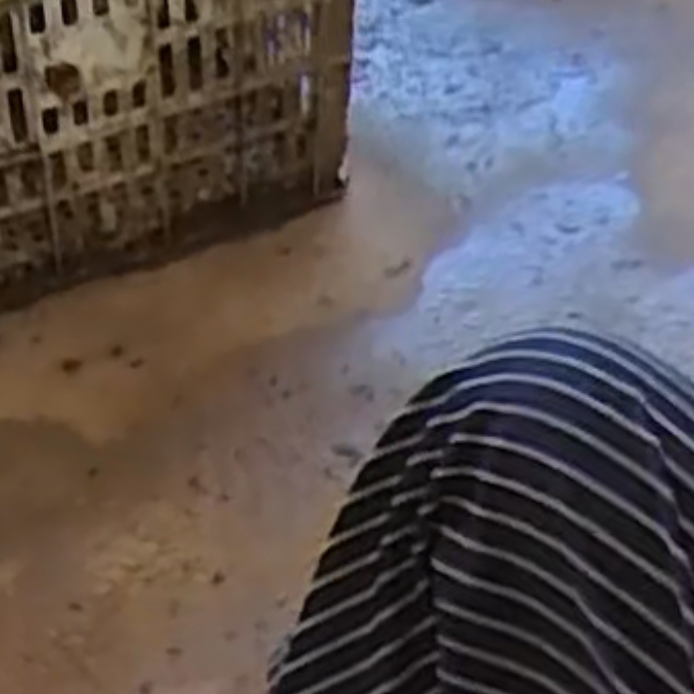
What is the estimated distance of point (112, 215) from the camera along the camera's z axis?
1242mm

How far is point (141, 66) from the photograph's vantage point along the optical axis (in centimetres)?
113.8

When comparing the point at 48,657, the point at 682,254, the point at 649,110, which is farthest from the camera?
the point at 649,110

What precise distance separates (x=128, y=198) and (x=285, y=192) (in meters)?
0.164

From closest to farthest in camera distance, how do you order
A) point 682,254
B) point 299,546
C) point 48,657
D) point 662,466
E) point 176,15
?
point 662,466 → point 48,657 → point 299,546 → point 176,15 → point 682,254

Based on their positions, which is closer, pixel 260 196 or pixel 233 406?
pixel 233 406

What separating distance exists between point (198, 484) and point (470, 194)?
0.482m

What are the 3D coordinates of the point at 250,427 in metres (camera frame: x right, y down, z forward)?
(-0.077, 0.064, 1.078)

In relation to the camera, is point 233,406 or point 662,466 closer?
point 662,466

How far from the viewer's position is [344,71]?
1296 millimetres

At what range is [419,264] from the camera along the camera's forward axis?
4.159 ft

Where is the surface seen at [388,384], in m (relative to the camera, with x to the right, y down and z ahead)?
(0.034, 0.032, 1.153)

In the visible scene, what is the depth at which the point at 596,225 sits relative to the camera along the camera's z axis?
1.316 metres

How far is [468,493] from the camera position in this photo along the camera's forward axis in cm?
51.0

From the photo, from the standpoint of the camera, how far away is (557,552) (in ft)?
1.593

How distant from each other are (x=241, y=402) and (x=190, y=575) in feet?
0.589

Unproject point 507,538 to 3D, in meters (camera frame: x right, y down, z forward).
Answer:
(0.059, 0.070, 0.498)

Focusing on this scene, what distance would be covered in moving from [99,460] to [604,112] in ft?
2.302

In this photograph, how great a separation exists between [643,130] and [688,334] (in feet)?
0.990

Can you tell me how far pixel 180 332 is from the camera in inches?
46.94

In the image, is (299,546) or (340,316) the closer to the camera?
(299,546)

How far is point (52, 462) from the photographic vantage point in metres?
1.044

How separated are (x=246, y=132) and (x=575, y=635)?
0.889 meters
